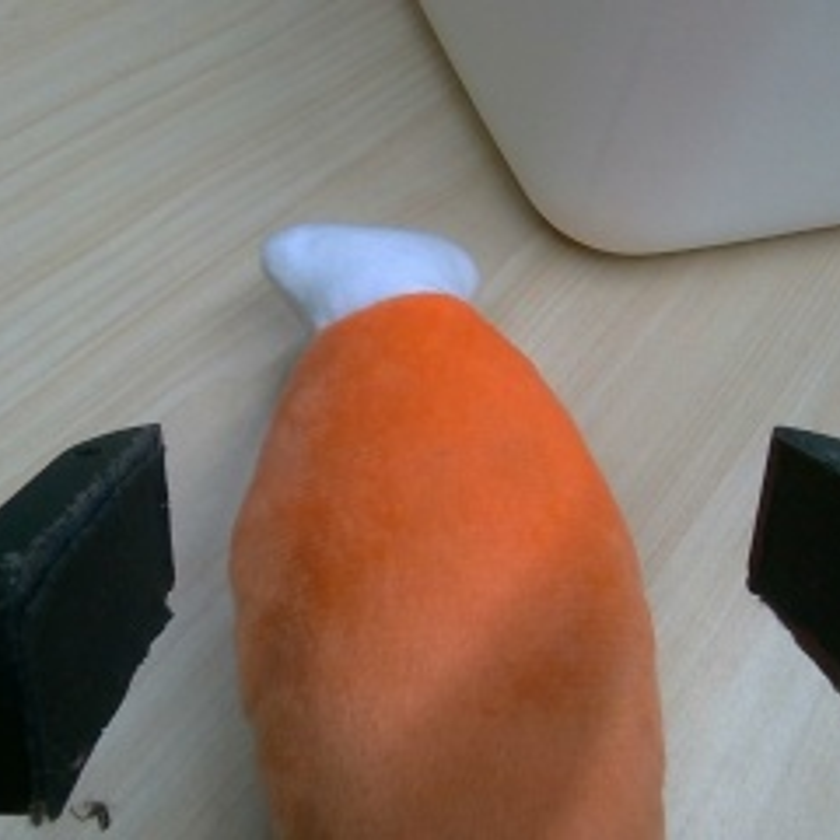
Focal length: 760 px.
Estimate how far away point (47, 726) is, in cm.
6.6
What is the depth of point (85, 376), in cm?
18.8
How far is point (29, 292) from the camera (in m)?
0.199
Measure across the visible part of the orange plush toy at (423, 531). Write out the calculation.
True size ≈ 6.9 cm
Edge pixels: (236, 531), (624, 531)
Size in the image = 624 - 236 = 388 px
